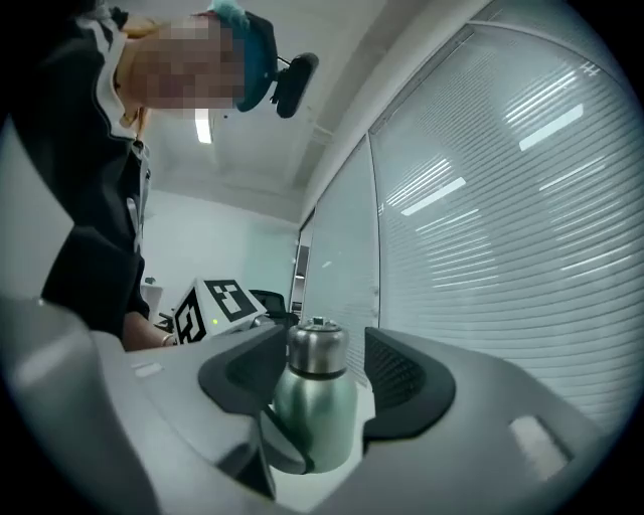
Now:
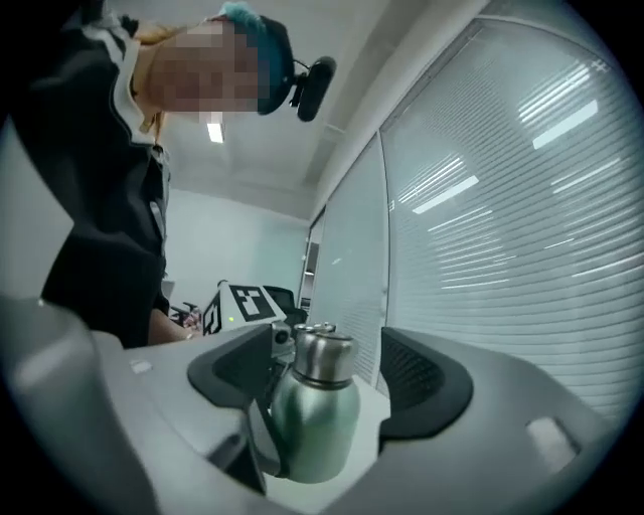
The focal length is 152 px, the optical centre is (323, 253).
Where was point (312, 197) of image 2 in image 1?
[301, 200]
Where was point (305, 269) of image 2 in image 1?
[295, 272]
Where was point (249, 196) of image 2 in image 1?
[237, 199]
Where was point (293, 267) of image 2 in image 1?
[283, 270]
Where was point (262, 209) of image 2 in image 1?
[250, 212]
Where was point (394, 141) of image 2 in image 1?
[383, 143]
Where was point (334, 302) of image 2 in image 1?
[325, 304]
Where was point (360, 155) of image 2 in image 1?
[349, 157]
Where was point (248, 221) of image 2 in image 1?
[236, 224]
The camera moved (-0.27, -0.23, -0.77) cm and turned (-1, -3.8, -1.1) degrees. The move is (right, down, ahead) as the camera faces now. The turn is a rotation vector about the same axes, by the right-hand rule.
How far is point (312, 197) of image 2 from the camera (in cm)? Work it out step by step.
Same point in image 1: (301, 200)
Lens distortion: small
Without the rotation = (301, 200) rotated by (1, 3.8, 1.1) degrees = (312, 197)
Parallax in x = 312 − 312 = 0 px, too small to triangulate
Depth by eye ≈ 304.8 cm
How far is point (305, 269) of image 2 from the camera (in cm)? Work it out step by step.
Same point in image 1: (295, 272)
Lens distortion: small
Without the rotation = (295, 272) rotated by (1, 3.8, 1.1) degrees = (305, 269)
Parallax in x = 305 − 305 = 0 px, too small to triangulate
Depth by eye ≈ 258.7 cm
